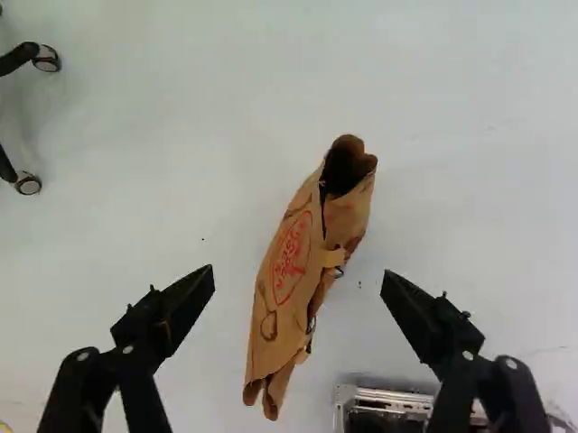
- how far away is the spot at pixel <131, 12> from the camera in this shot
[a] 23.0 inches
[b] 39.5 inches
- [a]
- I need to know if the spot at pixel <67, 135> is closer than 42 inches to the camera.
[a] Yes
[b] No
- [a]
- If I drew a straight line from the spot at pixel <131, 12> to the spot at pixel <99, 321>, how long would it be?
[a] 24.9 inches
[b] 38.9 inches
- [b]
- How far is the spot at pixel <429, 31> from the spot at pixel <127, 75>?
[a] 31.8 inches
[b] 64.7 inches
- [a]
- Work out how far the spot at pixel <67, 135> is from the spot at pixel <191, 26>.
[a] 42.5 inches
[b] 20.8 inches
- [b]
- does the spot at pixel <429, 31> exceed 10 inches in distance from the camera
[a] No
[b] Yes
- [b]
